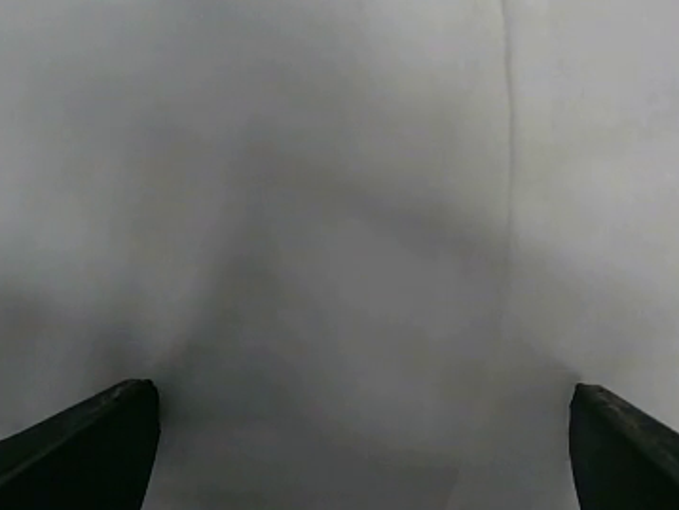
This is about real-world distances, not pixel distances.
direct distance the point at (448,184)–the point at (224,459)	70 mm
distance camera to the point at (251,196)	138 mm
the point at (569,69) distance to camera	132 mm
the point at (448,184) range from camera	137 mm
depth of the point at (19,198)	138 mm
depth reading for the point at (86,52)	133 mm
